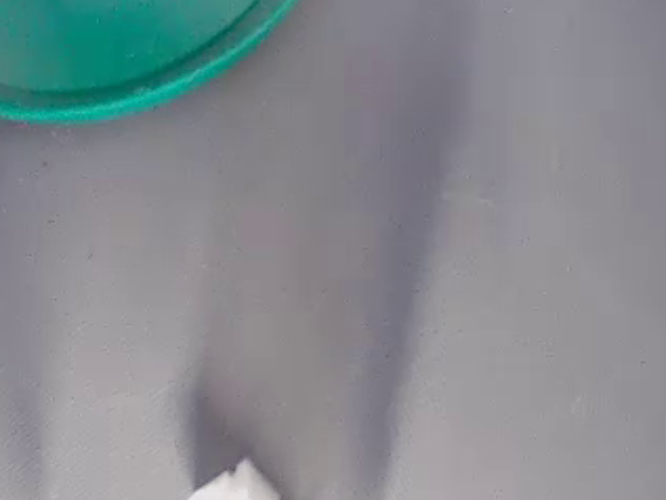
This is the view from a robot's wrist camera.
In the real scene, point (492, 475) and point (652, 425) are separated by 48 millimetres, point to point.
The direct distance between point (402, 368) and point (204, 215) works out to 42 millimetres.
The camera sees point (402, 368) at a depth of 100 millimetres.
